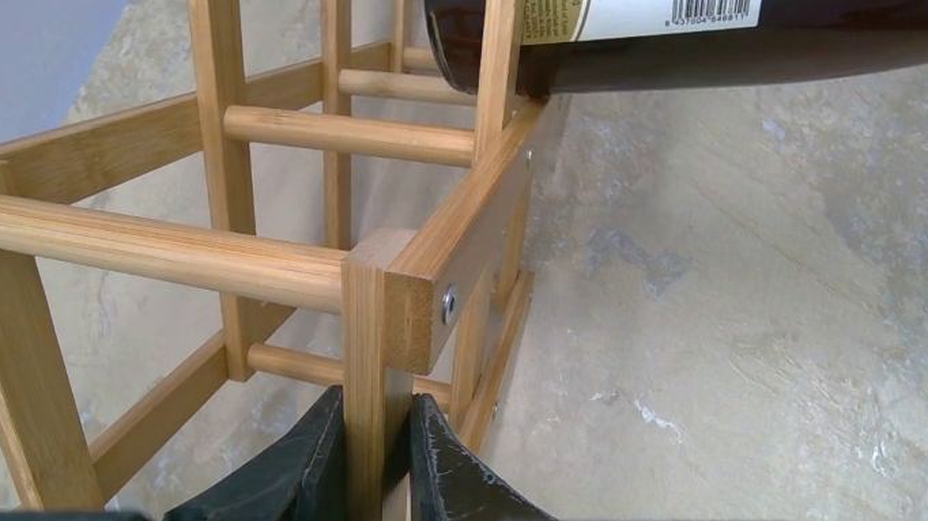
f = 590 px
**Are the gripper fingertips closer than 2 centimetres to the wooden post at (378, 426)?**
no

